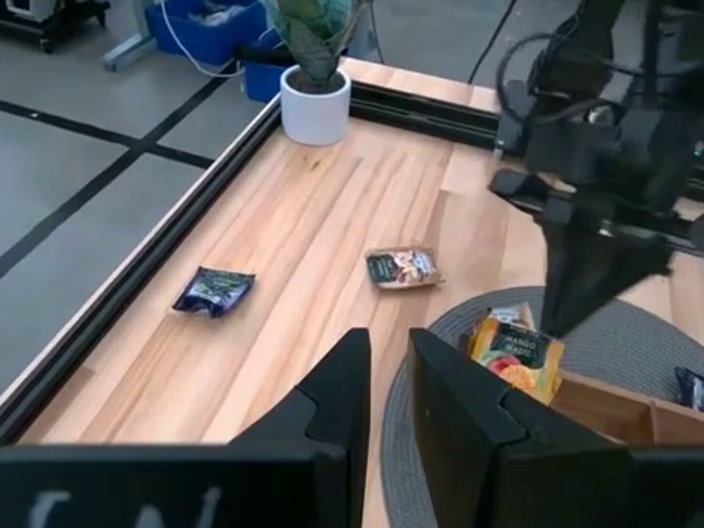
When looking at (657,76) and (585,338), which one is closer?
(657,76)

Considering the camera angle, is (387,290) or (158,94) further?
(158,94)

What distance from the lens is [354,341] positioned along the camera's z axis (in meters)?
0.097

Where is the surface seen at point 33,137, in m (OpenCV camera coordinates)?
(-1.375, -0.546, 2.048)

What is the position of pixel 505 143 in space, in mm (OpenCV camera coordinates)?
(213, -167, 671)

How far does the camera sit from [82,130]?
6.939 feet

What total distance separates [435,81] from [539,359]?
1.923 ft

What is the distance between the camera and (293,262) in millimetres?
521

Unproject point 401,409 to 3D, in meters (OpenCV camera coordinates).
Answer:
(0.042, 0.125, 0.413)

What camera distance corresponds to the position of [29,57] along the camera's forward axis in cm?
251.4

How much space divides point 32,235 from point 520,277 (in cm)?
173.1

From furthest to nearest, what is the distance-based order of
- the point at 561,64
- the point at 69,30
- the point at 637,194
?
the point at 69,30 → the point at 561,64 → the point at 637,194

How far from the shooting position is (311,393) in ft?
0.240

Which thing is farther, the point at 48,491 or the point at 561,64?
the point at 561,64

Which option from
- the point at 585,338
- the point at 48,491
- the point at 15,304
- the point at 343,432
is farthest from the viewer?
the point at 15,304

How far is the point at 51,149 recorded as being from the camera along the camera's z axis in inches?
78.73

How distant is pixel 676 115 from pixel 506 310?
9.58 inches

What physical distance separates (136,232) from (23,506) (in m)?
1.835

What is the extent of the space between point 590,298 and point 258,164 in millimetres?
453

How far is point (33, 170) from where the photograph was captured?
74.88 inches

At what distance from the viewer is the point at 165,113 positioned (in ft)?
7.373

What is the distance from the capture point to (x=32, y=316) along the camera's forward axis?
1437mm

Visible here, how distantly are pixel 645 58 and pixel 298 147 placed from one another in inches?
17.75
